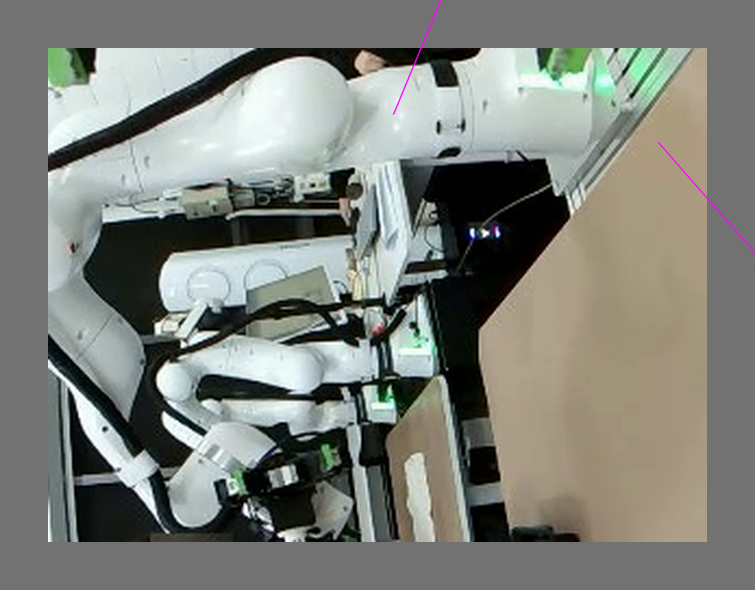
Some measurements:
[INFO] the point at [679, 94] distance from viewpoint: 45.2 centimetres
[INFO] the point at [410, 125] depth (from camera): 86.3 centimetres
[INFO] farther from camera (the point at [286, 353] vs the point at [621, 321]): The point at [286, 353]
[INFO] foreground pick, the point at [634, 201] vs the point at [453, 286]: The point at [634, 201]
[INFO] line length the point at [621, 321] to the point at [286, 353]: 144.7 centimetres
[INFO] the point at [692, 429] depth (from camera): 48.5 centimetres
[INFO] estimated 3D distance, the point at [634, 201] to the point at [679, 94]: 10.2 centimetres
